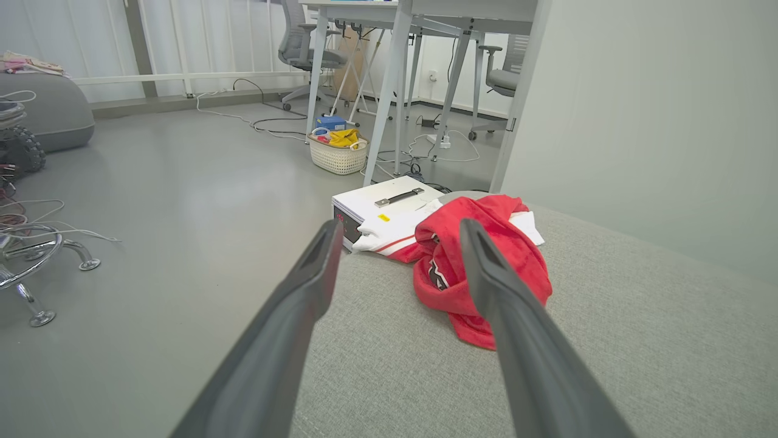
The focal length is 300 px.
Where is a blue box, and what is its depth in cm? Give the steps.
Pixel: (333, 122)
Endpoints: (315, 123), (346, 123)
Size in the image = 346 - 315 = 31 px
Real size: about 16.2 cm
Depth = focal length * real size / size in the image = 300 * 16.2 / 31 = 156.8 cm
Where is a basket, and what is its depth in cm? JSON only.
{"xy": [341, 160], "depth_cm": 139.2}
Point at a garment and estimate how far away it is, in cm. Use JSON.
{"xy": [439, 268], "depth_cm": 28.0}
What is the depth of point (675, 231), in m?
0.600
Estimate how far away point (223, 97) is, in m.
2.493
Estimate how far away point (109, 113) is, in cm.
203.0
